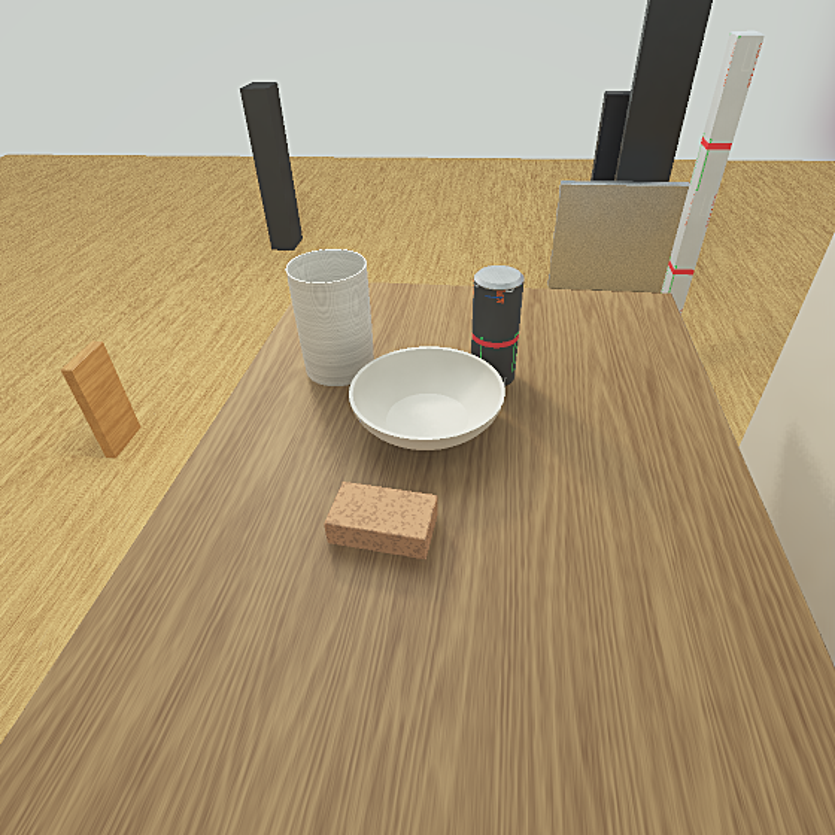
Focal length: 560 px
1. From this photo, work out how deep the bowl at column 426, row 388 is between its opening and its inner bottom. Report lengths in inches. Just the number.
1.6
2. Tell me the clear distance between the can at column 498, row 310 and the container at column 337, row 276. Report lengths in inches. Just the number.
4.7
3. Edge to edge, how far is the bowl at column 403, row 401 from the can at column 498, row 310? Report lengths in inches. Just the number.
0.3
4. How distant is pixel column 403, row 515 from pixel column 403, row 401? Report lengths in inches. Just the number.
7.2
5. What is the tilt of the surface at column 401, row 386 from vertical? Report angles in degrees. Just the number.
52
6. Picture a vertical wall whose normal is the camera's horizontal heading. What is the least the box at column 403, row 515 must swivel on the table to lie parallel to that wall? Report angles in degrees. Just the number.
13
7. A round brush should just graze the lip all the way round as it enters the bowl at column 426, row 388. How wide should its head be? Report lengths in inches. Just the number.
6.0
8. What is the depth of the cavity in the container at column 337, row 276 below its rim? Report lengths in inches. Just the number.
5.2
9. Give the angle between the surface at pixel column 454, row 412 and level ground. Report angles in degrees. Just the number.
0
